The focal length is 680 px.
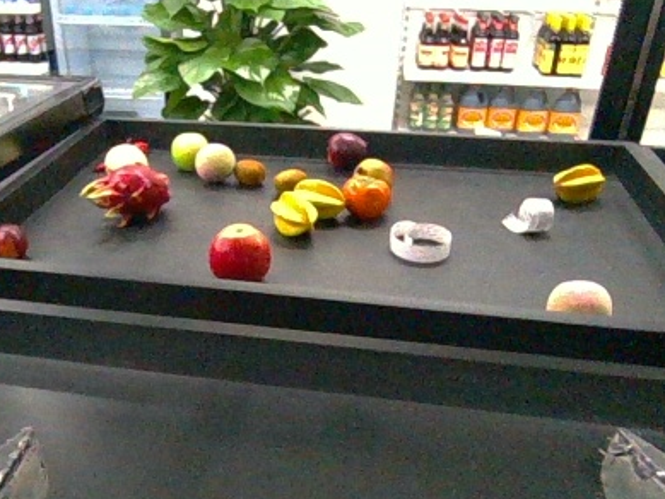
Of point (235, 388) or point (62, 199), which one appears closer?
point (235, 388)

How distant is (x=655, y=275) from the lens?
1.13 metres

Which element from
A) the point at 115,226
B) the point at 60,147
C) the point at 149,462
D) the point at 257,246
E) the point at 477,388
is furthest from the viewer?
the point at 60,147

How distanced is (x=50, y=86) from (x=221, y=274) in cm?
82.4

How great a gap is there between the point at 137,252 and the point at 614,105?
4.279 feet

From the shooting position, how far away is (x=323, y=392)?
0.80 metres

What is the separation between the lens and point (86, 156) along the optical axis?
1442mm

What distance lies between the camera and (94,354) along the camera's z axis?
2.687ft

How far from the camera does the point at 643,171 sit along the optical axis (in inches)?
55.36

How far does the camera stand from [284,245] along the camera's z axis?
1.15m

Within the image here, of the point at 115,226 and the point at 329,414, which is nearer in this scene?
the point at 329,414

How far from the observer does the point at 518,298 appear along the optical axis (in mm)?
1034

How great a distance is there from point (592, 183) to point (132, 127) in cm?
99.1

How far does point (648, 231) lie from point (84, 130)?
3.762 ft

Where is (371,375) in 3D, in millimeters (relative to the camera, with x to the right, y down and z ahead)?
(44, 146, 790)

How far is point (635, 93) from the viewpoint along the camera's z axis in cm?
178.9

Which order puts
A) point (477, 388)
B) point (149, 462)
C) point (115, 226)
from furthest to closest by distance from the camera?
point (115, 226) > point (477, 388) > point (149, 462)

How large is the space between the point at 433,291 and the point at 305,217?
0.26 m

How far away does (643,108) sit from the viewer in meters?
1.83

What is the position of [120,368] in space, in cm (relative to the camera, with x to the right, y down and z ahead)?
(-26.5, 14.9, 82.3)

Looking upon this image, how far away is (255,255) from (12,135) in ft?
1.97

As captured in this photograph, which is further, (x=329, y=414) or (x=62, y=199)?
(x=62, y=199)

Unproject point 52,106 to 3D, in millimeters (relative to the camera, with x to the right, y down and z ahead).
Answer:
(-592, -303, 1399)
